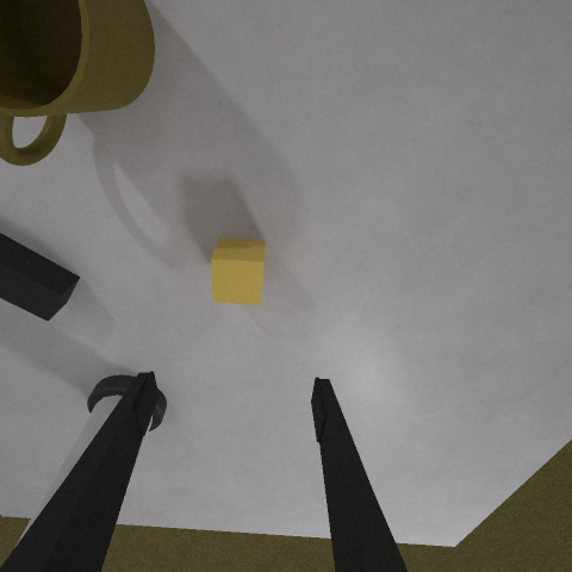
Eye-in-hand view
Prompt: Estimate the sideways and vertical offset of the surface at (x=206, y=5) from the gripper's line of sight. Roughly is fine. Use a full sentence.
Response: Aiming the tool tip at the surface at (x=206, y=5) without moving forward requires 1in left and 6in up.

Prompt: How far from the camera would you say the cube at (x=237, y=271) is? Roughly is fine. Use a full sentence.
Response: The cube at (x=237, y=271) sits 9in from the camera.

Prompt: How far should the hand move laterally to line up with the mug? Roughly is fine. Use a full sentence.
Response: For the fingers to line up with the mug, the hand should shift 5in left.

Prompt: Is the gripper going to be short of the block at (x=4, y=268) even after moving 6.4in in the direction it points?
Response: no

